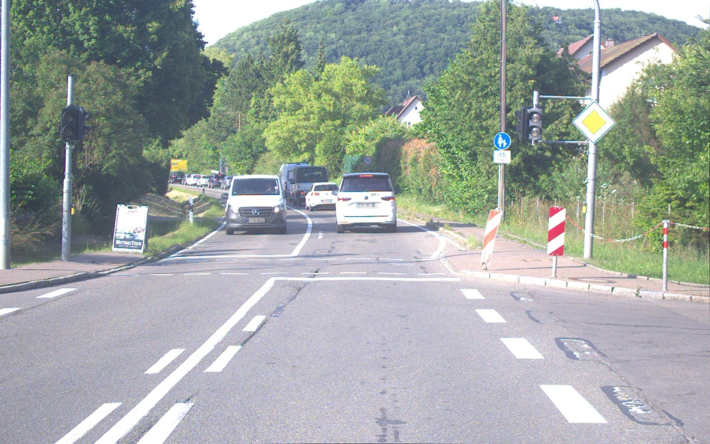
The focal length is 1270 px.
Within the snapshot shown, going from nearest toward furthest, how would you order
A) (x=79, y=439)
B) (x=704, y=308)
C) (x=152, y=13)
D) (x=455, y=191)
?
(x=79, y=439)
(x=704, y=308)
(x=455, y=191)
(x=152, y=13)

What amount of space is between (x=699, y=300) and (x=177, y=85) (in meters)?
49.6

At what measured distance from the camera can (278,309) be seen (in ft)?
51.6

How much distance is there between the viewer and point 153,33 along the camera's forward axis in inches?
2518

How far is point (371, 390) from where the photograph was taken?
376 inches

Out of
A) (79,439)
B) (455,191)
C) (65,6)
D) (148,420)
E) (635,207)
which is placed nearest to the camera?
(79,439)

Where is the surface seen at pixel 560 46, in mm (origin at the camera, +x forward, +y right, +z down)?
(45550, 7465, -6108)

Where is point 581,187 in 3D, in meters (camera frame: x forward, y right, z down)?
(37.77, 6.83, -0.91)

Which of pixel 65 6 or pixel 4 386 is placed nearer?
pixel 4 386

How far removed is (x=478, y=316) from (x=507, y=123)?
100 feet

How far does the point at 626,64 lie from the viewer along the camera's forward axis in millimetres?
72171

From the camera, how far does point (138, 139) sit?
132ft

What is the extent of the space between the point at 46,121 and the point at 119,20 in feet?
76.1

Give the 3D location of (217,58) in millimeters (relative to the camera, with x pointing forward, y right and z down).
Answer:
(74195, -7904, -9249)

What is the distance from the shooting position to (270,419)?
839cm

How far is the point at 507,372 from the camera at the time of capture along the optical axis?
10.4 meters

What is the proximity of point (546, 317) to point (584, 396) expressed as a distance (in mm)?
5717

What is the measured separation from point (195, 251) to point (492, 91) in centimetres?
1940

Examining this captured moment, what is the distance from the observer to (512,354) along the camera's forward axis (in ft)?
38.2

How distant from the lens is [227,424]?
8188 mm

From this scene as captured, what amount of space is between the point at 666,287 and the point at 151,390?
1136cm

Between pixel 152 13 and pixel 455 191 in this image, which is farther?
pixel 152 13

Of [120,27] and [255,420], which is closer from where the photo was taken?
[255,420]
